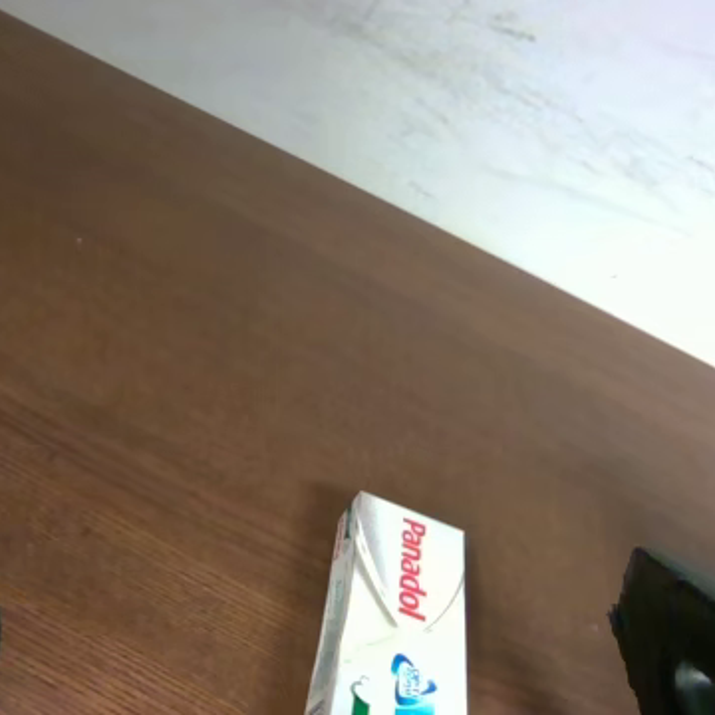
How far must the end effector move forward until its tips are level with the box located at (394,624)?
~0.099 meters.
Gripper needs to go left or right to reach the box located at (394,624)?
Right.
